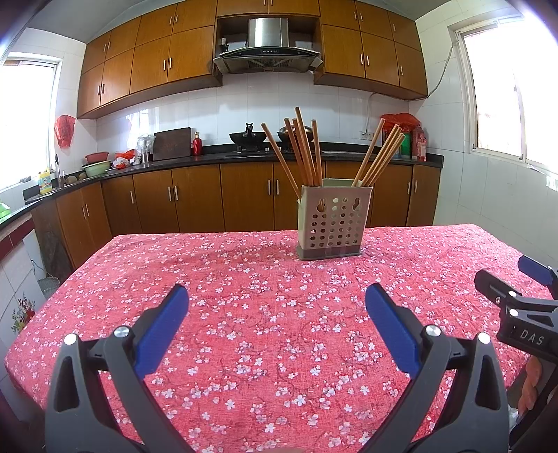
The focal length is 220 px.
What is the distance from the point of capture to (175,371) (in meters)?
0.169

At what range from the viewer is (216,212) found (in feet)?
5.070

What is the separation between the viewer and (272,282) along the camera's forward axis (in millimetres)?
333

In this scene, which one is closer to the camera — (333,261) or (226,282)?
(226,282)

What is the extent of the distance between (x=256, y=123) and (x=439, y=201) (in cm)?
188.7

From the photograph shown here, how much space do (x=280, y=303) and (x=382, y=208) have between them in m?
1.599

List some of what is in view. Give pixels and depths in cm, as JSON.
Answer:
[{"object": "black counter", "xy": [209, 158], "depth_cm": 143.1}, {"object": "beige perforated utensil holder", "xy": [333, 223], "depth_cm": 38.0}]

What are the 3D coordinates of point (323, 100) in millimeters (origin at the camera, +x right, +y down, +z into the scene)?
(438, -1233, 1784)

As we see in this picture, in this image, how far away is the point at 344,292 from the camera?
11.86 inches

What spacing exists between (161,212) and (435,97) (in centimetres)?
267.1

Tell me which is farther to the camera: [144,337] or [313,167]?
[313,167]

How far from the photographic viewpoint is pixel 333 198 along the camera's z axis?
0.355m

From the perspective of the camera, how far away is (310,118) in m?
1.847

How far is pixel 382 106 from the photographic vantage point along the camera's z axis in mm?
1809

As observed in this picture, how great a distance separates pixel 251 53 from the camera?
1230mm

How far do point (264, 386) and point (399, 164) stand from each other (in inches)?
69.80

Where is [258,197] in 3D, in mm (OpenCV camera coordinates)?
(-138, -218, 1524)

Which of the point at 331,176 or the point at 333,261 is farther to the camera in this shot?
the point at 331,176
